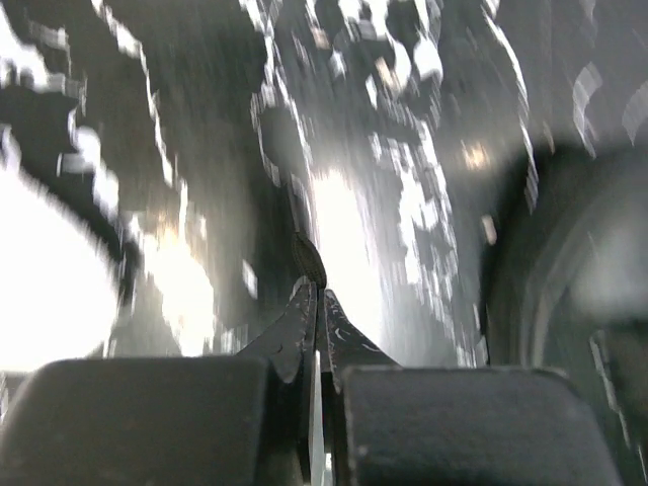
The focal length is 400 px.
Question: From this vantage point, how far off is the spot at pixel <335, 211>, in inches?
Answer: 6.2 in.

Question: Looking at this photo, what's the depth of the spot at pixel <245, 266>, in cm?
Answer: Depth: 15.7 cm.

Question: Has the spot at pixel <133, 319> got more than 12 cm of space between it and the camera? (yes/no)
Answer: yes

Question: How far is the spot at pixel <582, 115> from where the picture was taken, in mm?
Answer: Approximately 163 mm.

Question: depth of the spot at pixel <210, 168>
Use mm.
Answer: Estimated at 146 mm.

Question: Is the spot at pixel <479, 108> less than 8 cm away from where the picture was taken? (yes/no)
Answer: no

